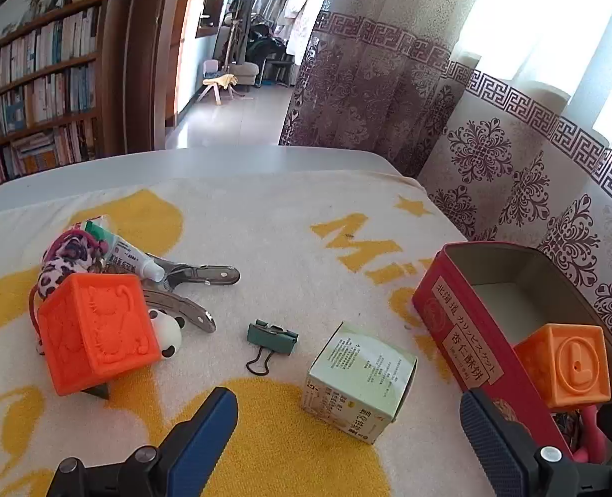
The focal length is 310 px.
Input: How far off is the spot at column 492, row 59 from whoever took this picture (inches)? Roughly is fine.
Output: 15
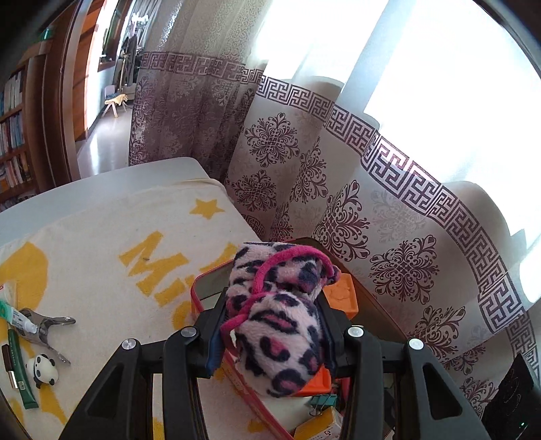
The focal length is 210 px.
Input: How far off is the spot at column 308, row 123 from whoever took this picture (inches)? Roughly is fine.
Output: 15
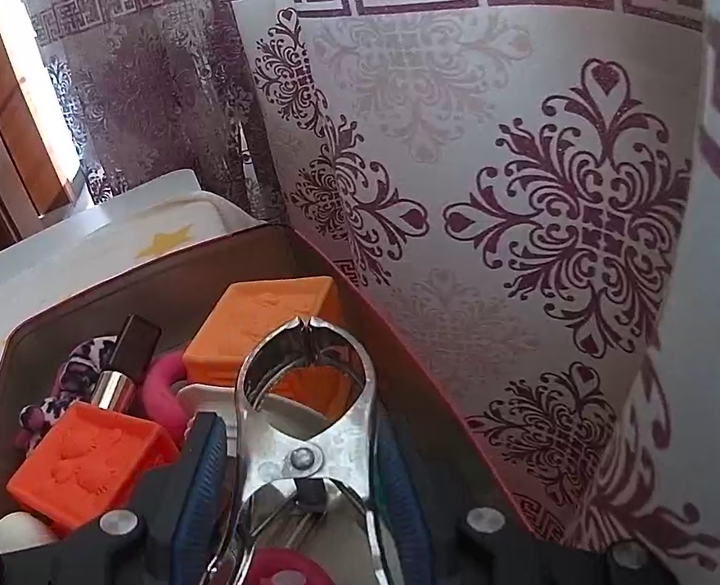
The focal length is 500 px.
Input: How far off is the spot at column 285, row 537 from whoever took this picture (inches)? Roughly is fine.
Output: 7
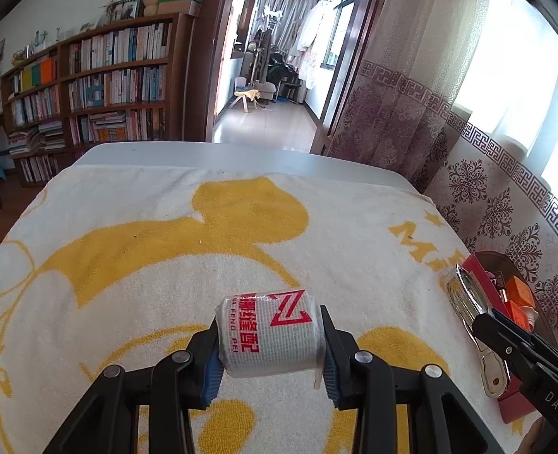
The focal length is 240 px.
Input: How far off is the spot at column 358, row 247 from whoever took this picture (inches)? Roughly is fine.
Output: 11
